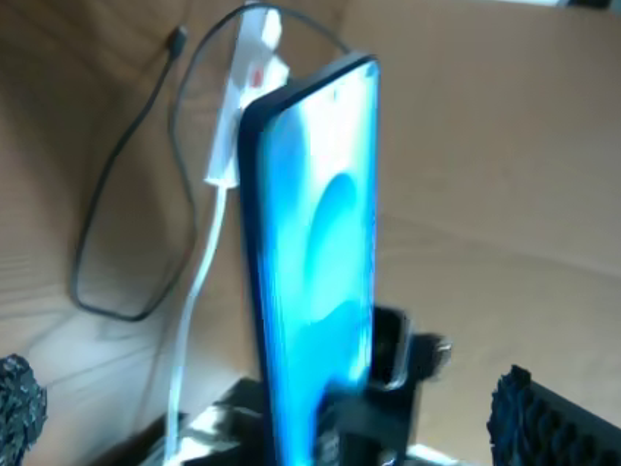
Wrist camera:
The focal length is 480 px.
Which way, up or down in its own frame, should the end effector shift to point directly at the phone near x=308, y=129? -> Up
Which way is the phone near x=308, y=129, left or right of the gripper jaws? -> Right
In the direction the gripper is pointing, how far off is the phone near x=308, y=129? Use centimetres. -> Approx. 4.3 centimetres
